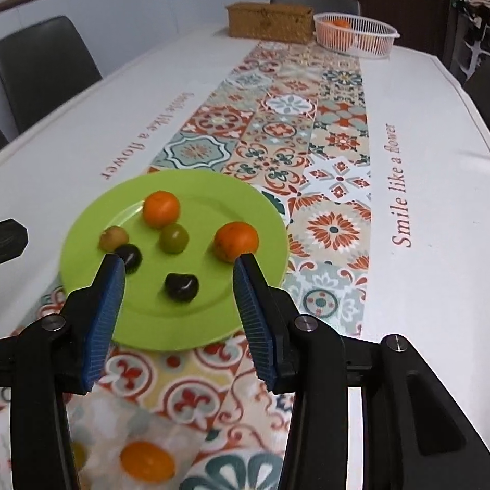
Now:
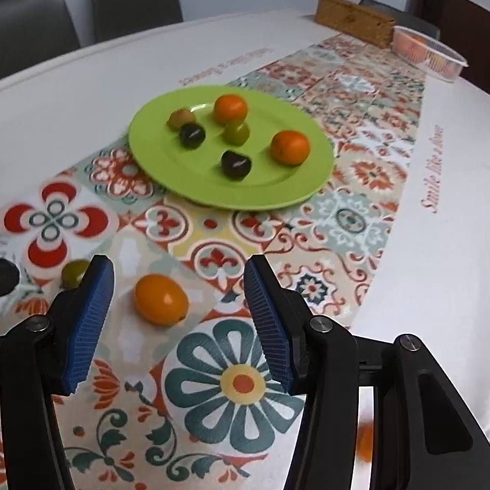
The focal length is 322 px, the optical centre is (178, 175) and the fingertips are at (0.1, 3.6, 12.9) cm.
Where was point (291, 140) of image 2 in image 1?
[235, 237]
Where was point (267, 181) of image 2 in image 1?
[220, 294]
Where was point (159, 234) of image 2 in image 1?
[125, 387]
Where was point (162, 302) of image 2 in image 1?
[148, 465]
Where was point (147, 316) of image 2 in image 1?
[139, 476]
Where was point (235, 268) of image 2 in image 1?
[210, 405]
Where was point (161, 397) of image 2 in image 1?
out of view
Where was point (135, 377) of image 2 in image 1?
out of view
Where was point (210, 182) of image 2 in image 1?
[160, 317]
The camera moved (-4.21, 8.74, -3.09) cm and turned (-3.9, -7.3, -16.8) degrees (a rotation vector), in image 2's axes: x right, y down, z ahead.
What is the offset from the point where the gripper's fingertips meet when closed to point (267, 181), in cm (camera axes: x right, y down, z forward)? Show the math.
In image 1: (220, 294)
Lens distortion: small
Without the rotation = (220, 294) rotated by (3.9, 7.3, 16.8) degrees = (227, 285)
Disparity in y = 285 - 181 = 104 px
Pixels from centre = 285 - 175 = 110 px
Depth = (focal length × move down - pixels from centre × move ahead) / disparity = (322 × 8.74 - 110 × (-3.09)) / 104 = (2814.28 - (-339.9)) / 104 = 3154.18 / 104 = 30.3 cm
Right of the camera ≈ 8.6 cm
Down from the camera ≈ 0.7 cm
Offset = (right, down, depth) - fingertips = (8.6, 0.7, 30.3) - (0.1, 3.6, 12.9) = (8.5, -2.9, 17.4) cm
Is that point where the fingertips would close? no
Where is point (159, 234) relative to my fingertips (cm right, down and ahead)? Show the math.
In image 1: (125, 387)
Lens distortion: too large to triangulate
Depth by eye ≈ 25.3 cm
Right of the camera = (x - centre x) × depth / focal length = (159 - 178) × 25.3 / 322 = -1.5 cm
Down from the camera = (y - centre y) × depth / focal length = (234 - 175) × 25.3 / 322 = 4.6 cm
Offset = (right, down, depth) - fingertips = (-1.5, 4.6, 25.3) - (0.1, 3.6, 12.9) = (-1.6, 1.0, 12.4) cm
Is that point where the fingertips would close? no
